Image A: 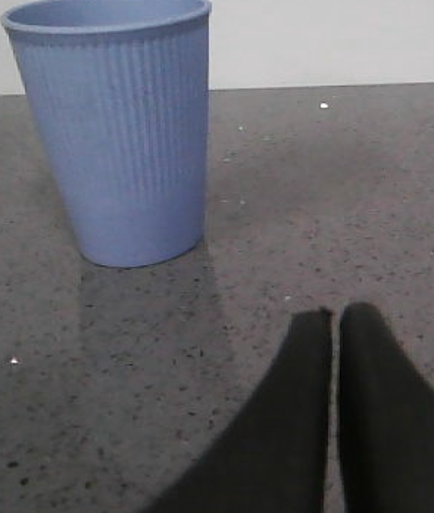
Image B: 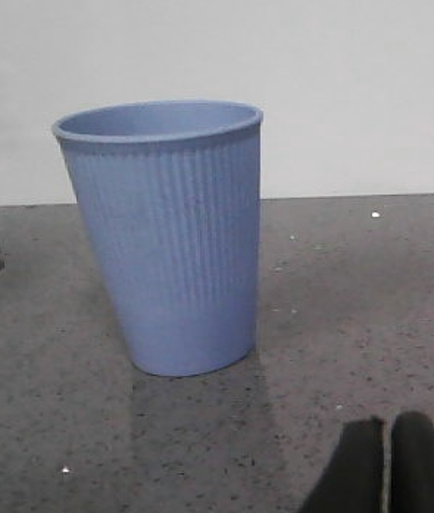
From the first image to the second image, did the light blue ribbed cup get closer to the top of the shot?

no

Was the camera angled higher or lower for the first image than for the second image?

lower

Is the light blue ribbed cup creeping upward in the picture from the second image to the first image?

yes

